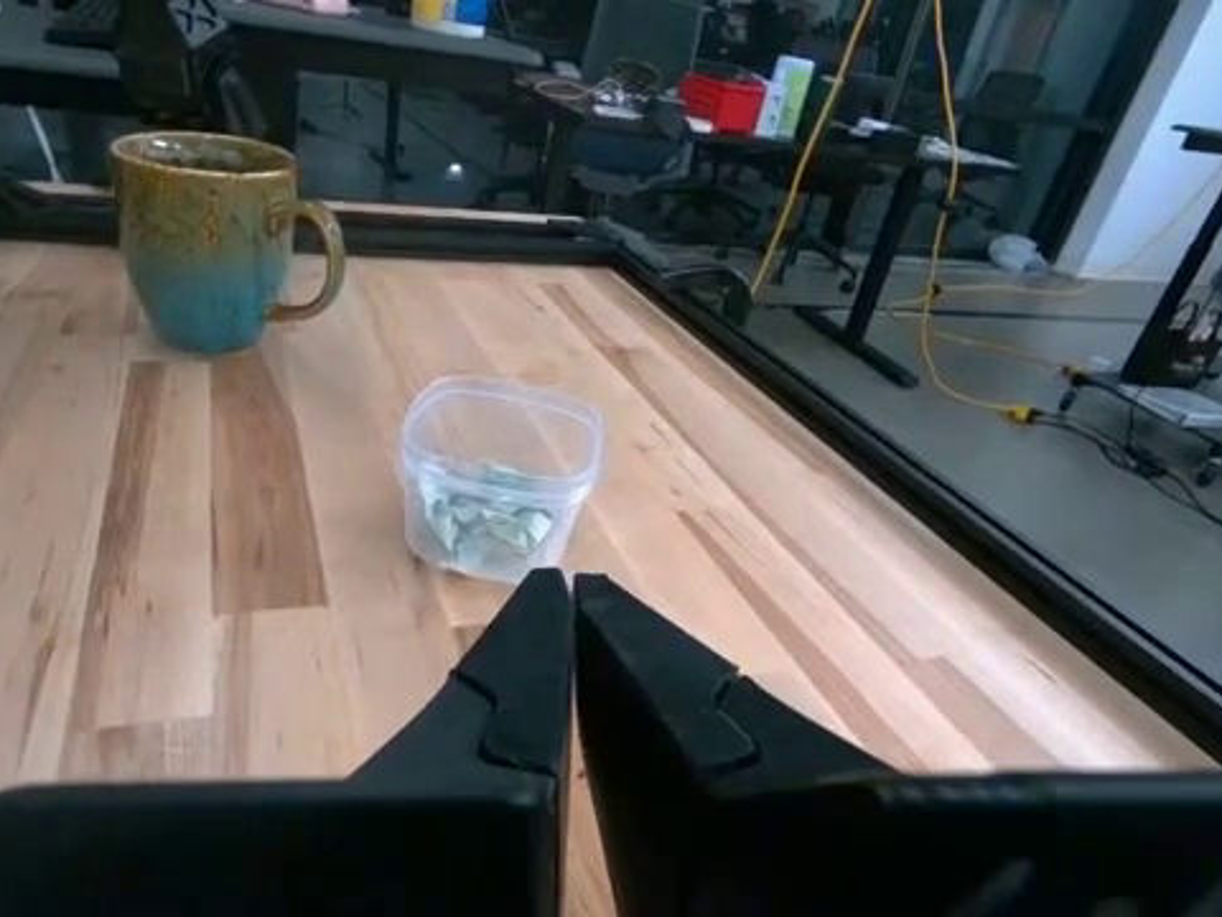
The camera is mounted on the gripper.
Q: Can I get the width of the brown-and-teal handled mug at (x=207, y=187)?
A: 12.3 centimeters
